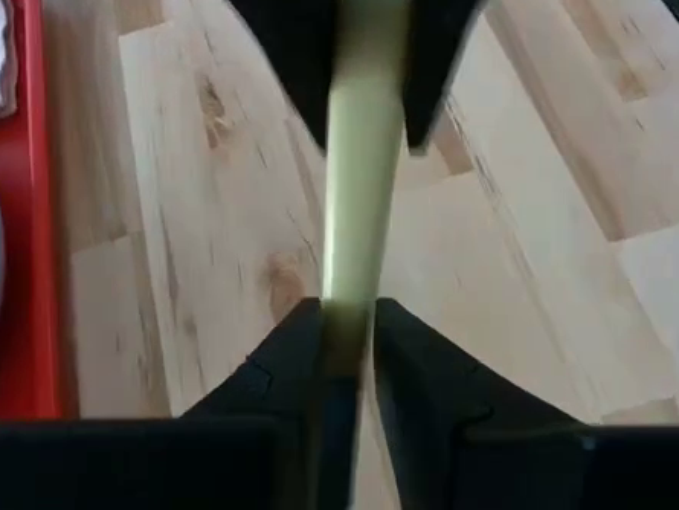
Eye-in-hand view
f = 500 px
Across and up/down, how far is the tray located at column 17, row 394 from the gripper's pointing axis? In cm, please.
Left 15.3 cm, down 9.7 cm.
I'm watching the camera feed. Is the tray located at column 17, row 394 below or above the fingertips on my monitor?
Below.
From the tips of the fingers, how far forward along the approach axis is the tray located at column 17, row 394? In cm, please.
10.1 cm.
